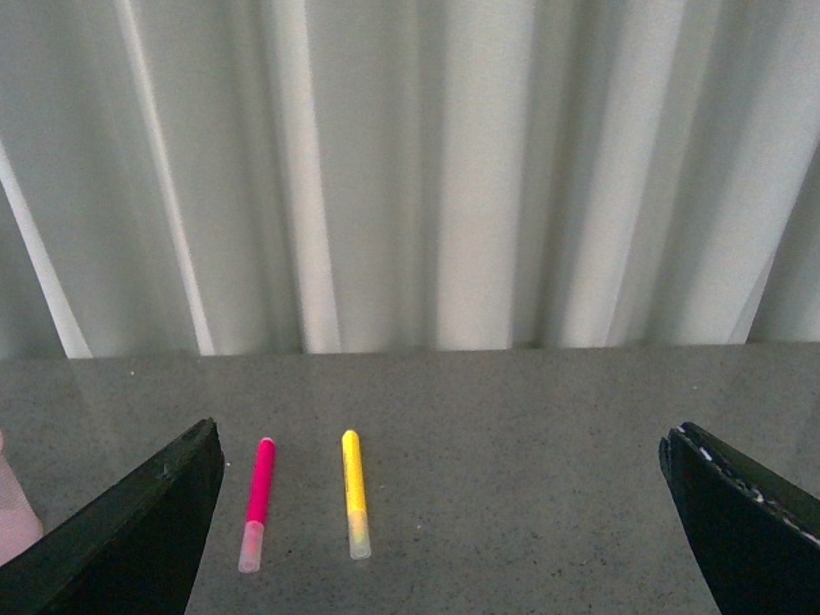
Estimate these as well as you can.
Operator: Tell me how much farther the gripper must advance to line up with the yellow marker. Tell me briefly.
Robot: 24.1 centimeters along the approach axis.
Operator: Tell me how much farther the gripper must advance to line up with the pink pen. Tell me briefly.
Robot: 26.0 centimeters along the approach axis.
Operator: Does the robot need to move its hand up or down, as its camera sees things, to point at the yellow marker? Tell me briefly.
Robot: Go down to aim at the yellow marker.
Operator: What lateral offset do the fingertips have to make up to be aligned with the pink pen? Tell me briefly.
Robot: For the pink pen: 12.1 centimeters to the left.
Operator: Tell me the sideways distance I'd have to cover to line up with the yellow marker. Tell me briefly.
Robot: Approximately 3.8 centimeters to the left.
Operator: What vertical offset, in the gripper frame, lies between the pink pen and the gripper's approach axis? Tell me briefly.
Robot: Around 28.5 centimeters down, I think.
